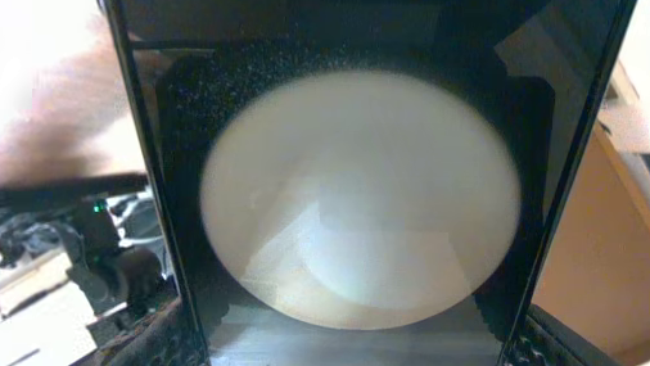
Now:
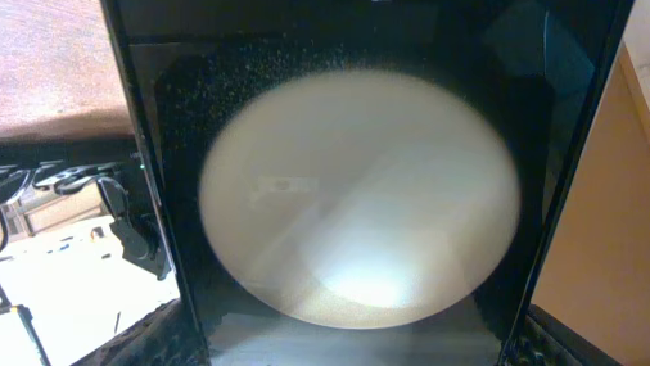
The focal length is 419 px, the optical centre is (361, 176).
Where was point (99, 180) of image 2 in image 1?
[51, 227]
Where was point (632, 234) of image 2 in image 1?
[593, 217]
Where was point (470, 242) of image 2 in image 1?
moved
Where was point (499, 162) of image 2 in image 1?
moved
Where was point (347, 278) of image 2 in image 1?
moved
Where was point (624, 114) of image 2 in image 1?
hidden
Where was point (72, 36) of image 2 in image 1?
out of view
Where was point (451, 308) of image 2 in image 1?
moved
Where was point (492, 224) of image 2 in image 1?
moved
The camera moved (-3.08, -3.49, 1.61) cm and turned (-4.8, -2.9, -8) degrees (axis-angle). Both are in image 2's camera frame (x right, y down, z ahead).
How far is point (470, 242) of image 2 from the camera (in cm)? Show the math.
Same point in image 1: it moved, so can't triangulate
Depth by eye ≈ 7.5 cm
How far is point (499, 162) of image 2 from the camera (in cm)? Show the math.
Same point in image 1: it moved, so can't triangulate
Depth by eye ≈ 6.8 cm
